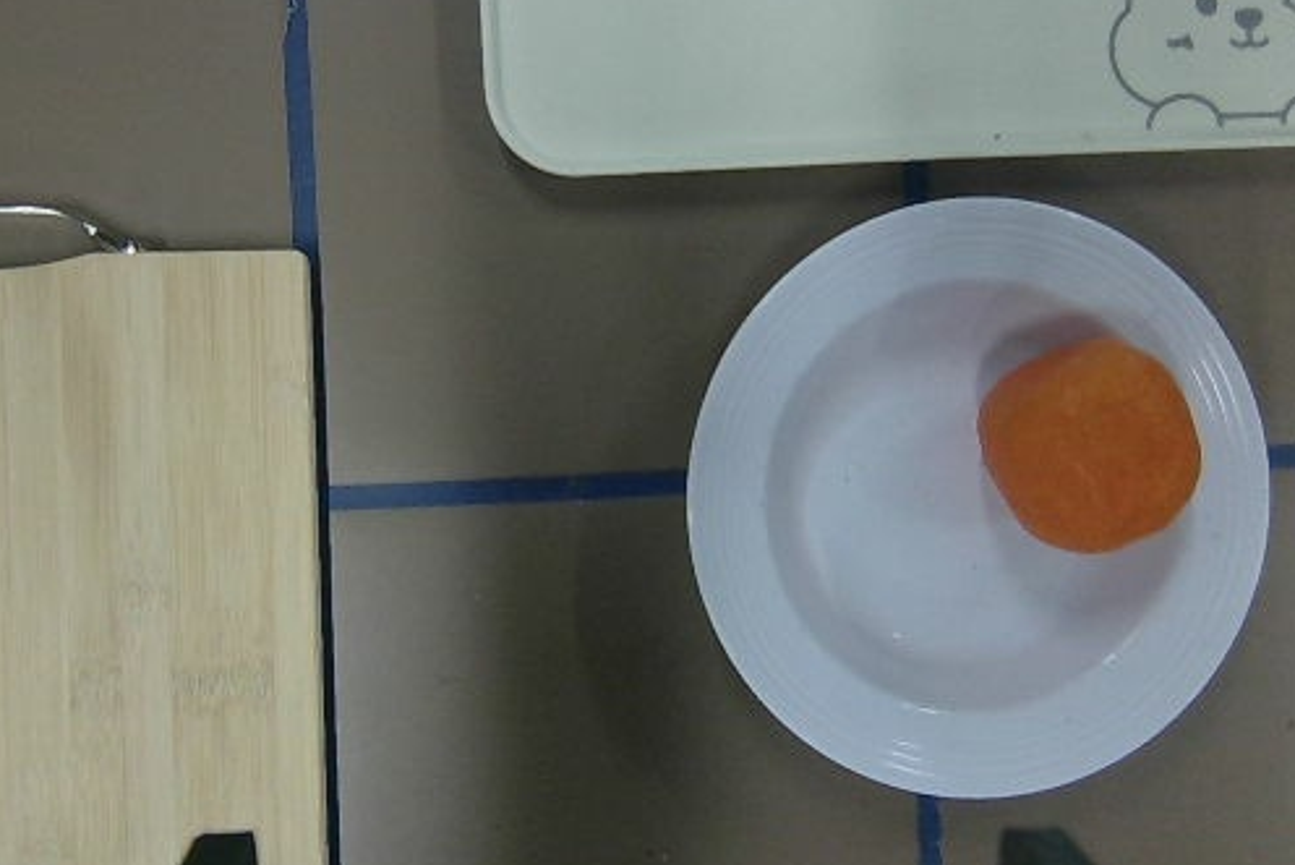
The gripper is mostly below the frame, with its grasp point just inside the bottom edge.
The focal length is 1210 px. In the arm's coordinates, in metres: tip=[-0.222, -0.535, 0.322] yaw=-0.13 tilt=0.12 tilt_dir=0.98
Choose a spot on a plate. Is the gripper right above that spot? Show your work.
Plate: pixel (954, 657)
Where the gripper would land: (520, 570)
Gap right in the picture ≈ 0.168 m
Gap up in the picture ≈ -0.038 m
Picture right, in the arm's axes = (cos(yaw), sin(yaw)) = (cos(-0.13), sin(-0.13)) = (0.992, -0.130)
Picture up, in the arm's axes = (-sin(yaw), cos(yaw)) = (0.130, 0.992)
Move = gap right × picture right + gap up × picture up = 0.168 × (0.992, -0.130) + (-0.038) × (0.130, 0.992) = (0.162, -0.060) m
Target = tip + move = (-0.222, -0.535) + (0.162, -0.060) = (-0.060, -0.595) m
Length of the move = √(0.162² + (-0.060)²) = 0.173 m
Lined up (within 0.02 m)? 0.173 ≥ 0.02, so no
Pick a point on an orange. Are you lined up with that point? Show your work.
Orange: pixel (1087, 429)
Where the gripper would land: (520, 570)
Gap right in the picture ≈ 0.193 m
Gap up in the picture ≈ 0.050 m
Picture right, in the arm's axes = (cos(yaw), sin(yaw)) = (cos(-0.13), sin(-0.13)) = (0.992, -0.130)
Picture up, in the arm's axes = (-sin(yaw), cos(yaw)) = (0.130, 0.992)
Move = gap right × picture right + gap up × picture up = 0.193 × (0.992, -0.130) + 0.050 × (0.130, 0.992) = (0.198, 0.025) m
Target = tip + move = (-0.222, -0.535) + (0.198, 0.025) = (-0.024, -0.510) m
Length of the move = √(0.198² + 0.025²) = 0.200 m
Lined up (within 0.02 m)? 0.200 ≥ 0.02, so no
